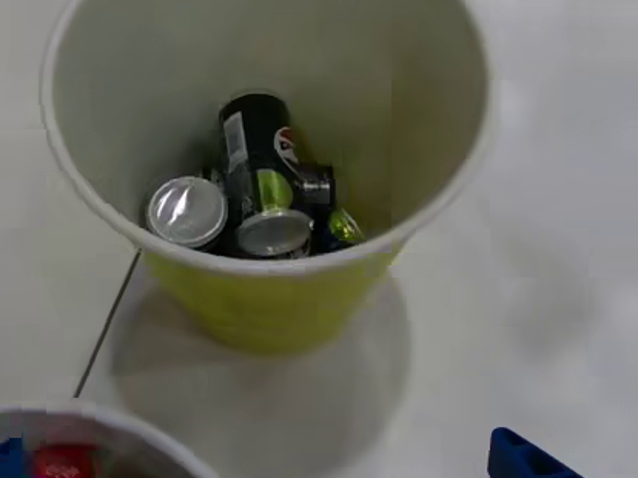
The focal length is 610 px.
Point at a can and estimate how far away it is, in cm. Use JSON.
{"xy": [264, 176], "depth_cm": 36.6}
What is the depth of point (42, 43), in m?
0.57
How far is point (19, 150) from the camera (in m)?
0.53
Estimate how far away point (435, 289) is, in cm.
47.6
